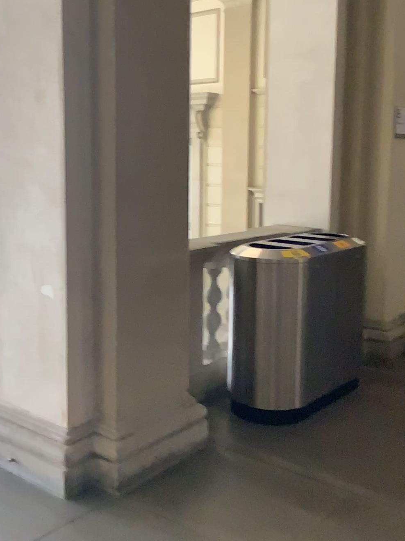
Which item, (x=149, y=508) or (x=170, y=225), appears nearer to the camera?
(x=149, y=508)

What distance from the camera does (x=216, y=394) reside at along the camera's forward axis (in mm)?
4389

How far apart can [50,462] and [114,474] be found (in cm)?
31

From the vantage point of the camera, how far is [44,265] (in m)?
3.06

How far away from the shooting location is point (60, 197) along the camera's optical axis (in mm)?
2945

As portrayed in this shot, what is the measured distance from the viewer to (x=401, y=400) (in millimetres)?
4358

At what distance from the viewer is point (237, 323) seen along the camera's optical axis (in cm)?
416

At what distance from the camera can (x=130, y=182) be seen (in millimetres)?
3105

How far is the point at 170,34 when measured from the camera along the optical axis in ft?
10.2

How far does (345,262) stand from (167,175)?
147cm

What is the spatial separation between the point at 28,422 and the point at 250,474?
1121 millimetres

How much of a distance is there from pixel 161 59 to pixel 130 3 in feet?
0.97

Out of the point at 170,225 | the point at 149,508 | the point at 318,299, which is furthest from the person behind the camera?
the point at 318,299

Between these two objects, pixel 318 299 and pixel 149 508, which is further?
pixel 318 299

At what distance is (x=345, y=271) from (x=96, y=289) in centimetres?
175

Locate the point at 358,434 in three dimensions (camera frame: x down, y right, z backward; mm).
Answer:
(917, 872, -3813)

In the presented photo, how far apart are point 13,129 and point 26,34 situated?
0.46m

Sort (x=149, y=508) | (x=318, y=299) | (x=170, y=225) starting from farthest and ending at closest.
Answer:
(x=318, y=299)
(x=170, y=225)
(x=149, y=508)

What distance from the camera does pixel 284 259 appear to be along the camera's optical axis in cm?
373

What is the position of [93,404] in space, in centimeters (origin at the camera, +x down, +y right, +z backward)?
(65, -53, -324)

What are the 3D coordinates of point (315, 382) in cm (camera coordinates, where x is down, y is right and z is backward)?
(67, 68, -407)

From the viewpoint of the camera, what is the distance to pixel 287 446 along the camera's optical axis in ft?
11.9
